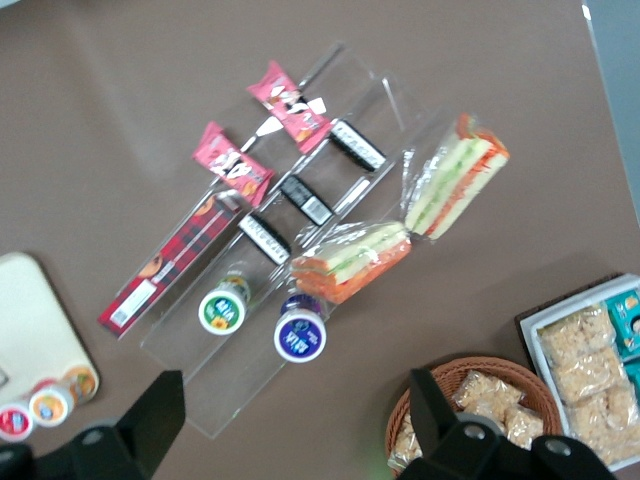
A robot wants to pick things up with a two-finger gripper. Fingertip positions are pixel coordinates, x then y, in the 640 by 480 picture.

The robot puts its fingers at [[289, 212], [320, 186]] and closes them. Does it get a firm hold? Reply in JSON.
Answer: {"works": true}

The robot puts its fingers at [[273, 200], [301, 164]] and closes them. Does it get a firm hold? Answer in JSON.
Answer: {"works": true}

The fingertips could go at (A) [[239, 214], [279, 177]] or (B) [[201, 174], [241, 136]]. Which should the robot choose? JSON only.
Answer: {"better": "B", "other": "off_balance"}

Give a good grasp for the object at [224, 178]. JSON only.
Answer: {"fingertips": [[205, 172], [240, 141]]}

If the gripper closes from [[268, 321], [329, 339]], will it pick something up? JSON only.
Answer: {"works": true}

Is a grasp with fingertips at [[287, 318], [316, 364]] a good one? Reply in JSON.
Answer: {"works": false, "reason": "finger_hits_object"}

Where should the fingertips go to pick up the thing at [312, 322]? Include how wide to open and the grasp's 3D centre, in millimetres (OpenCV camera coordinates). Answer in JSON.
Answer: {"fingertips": [[267, 326], [332, 328]], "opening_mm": 74, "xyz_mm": [-27, 98, 435]}

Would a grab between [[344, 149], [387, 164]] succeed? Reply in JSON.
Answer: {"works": false, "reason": "finger_hits_object"}

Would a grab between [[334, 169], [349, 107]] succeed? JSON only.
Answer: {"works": true}

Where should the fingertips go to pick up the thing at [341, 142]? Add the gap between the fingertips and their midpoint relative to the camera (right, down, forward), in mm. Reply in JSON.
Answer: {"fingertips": [[342, 162], [367, 132]], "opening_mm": 50, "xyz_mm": [39, -119, 495]}

